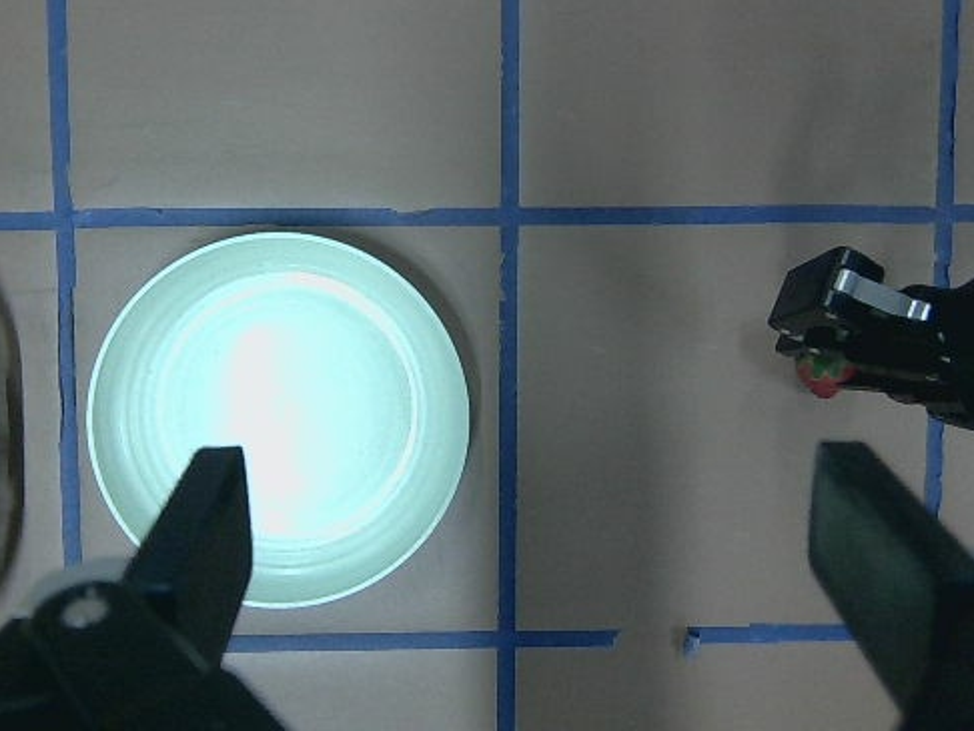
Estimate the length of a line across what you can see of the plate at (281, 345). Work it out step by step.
Actual size ≈ 19.9 cm
Edges: (115, 322), (446, 505)
Apparent size = √((446 - 115)² + (505 - 322)²) = 378 px
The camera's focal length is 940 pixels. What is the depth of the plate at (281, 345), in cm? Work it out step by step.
Distance = focal length · actual size / apparent size = 940 · 19.9 / 378 = 49.5 cm
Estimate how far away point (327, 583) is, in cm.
50.3
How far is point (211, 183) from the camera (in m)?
0.502
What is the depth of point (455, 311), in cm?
51.0
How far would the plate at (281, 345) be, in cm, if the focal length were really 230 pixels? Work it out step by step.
Distance = focal length · actual size / apparent size = 230 · 19.9 / 378 = 12.1 cm
